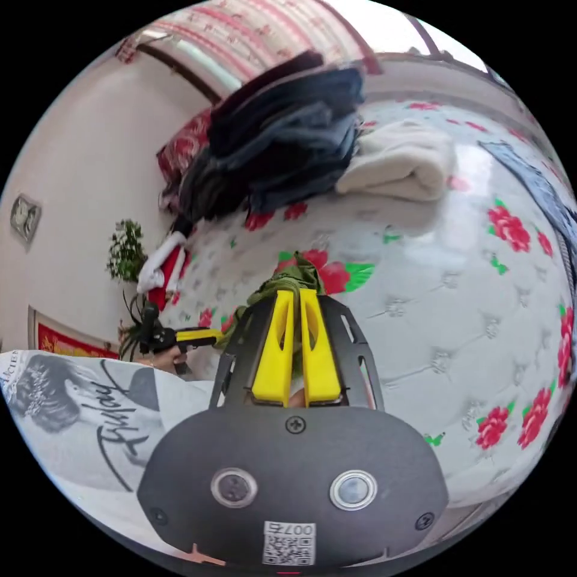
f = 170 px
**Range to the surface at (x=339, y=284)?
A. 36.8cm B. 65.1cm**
A

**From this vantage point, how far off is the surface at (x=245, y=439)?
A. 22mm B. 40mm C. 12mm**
B

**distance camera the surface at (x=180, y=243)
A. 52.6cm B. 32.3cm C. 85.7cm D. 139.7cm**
C

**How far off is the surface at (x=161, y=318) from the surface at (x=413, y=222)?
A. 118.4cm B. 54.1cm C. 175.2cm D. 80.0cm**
A

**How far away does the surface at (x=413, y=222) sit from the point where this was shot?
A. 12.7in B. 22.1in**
A

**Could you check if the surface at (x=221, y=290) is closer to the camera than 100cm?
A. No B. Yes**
B

